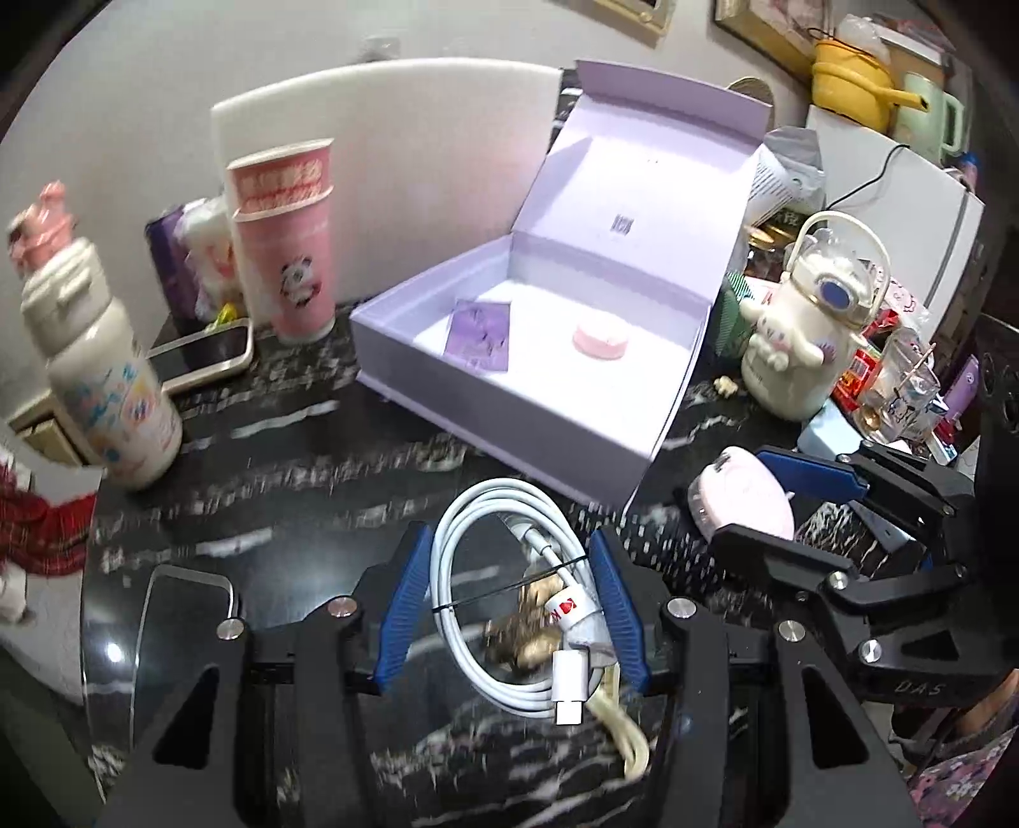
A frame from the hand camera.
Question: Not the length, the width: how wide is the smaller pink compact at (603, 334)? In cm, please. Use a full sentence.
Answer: The span of the smaller pink compact at (603, 334) from edge to edge is 4.6 cm.

